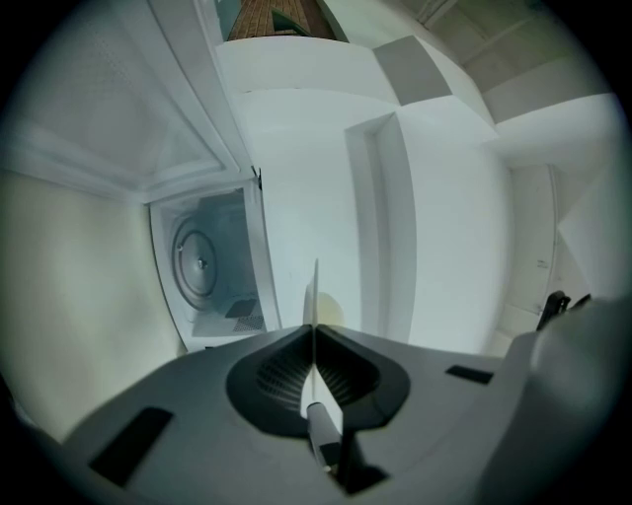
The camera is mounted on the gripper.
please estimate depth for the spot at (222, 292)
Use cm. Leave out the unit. 41.2
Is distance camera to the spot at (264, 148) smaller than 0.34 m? No
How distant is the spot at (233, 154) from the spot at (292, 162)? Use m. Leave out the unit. 0.423
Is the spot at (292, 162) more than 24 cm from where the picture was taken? Yes
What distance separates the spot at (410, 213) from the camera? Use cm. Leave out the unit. 47.4
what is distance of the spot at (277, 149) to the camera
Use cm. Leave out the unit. 49.0
